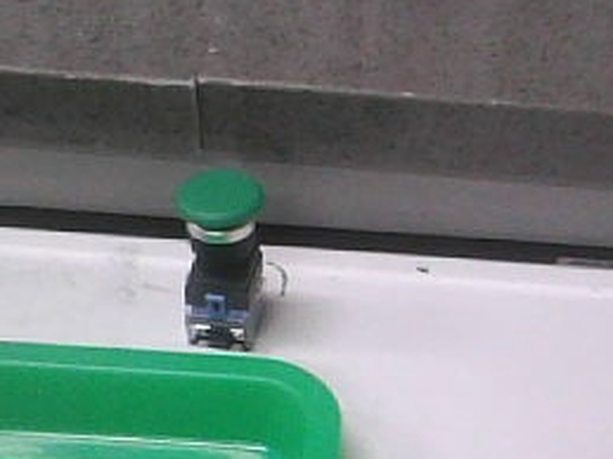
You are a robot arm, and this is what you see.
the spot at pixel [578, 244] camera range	585 mm
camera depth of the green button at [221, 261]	503 mm
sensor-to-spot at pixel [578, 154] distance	535 mm
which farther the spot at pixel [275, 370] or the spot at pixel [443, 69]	The spot at pixel [443, 69]
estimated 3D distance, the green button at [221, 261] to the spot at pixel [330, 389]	73 mm
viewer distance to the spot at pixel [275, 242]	608 mm
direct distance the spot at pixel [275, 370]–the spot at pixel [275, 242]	143 mm
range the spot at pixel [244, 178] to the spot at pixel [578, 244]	183 mm
